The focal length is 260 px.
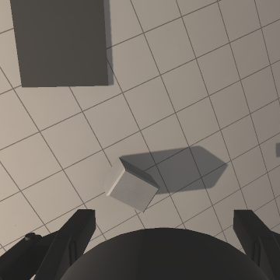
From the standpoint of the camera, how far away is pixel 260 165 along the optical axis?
0.279m

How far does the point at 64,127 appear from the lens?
220 millimetres

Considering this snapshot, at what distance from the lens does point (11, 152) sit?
8.49 inches

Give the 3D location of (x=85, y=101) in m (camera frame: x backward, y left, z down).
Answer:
(-0.220, 0.045, -0.032)

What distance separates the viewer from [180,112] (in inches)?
9.52

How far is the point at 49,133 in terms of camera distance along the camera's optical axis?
0.718 ft

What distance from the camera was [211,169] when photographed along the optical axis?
0.265 m

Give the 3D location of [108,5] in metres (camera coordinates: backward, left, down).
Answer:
(-0.207, 0.024, -0.106)

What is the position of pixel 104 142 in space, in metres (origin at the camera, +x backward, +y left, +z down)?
(-0.231, 0.031, 0.002)

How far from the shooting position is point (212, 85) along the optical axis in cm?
24.4

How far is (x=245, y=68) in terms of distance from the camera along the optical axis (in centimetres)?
24.8

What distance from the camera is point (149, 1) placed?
0.213m
